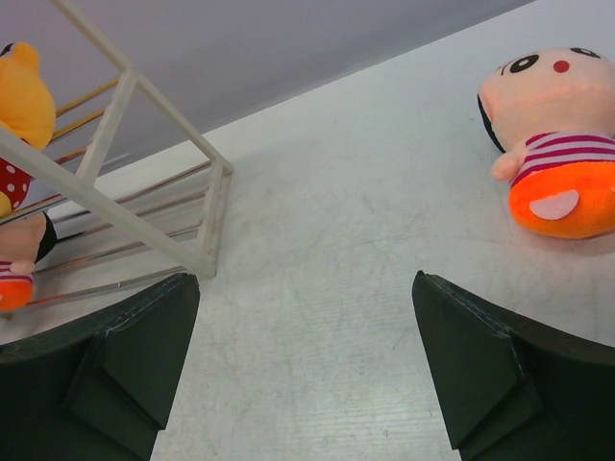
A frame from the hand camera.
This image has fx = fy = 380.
How far back is the spot at (258, 88) relative to the spot at (375, 263), as seen by the camera? (in centimeters)

Close to 25.4 cm.

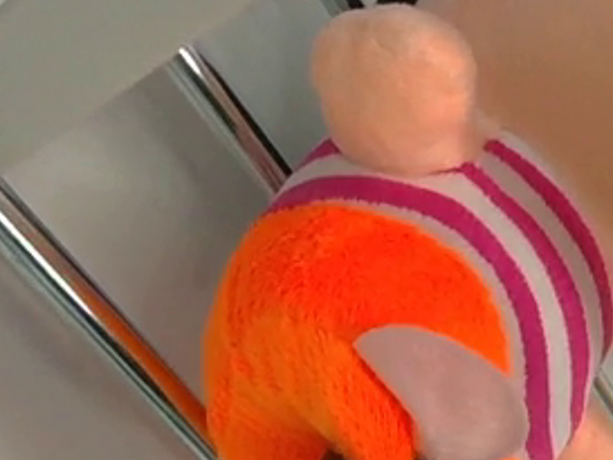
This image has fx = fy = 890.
How far back is the spot at (30, 387) relative to the spot at (436, 322), as seen by the camera? (in centimeters)

Close to 5.8 cm.

